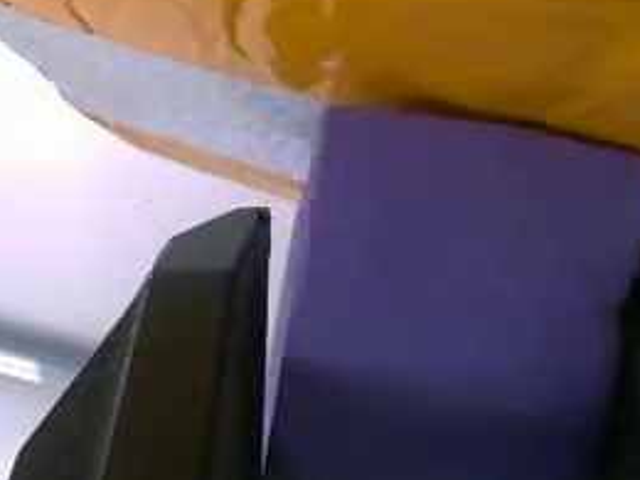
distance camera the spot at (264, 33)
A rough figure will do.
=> 7 cm
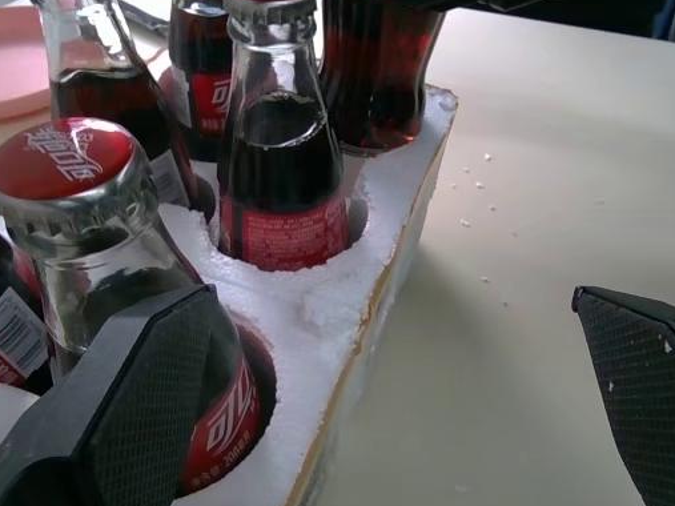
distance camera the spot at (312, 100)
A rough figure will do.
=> 18 cm
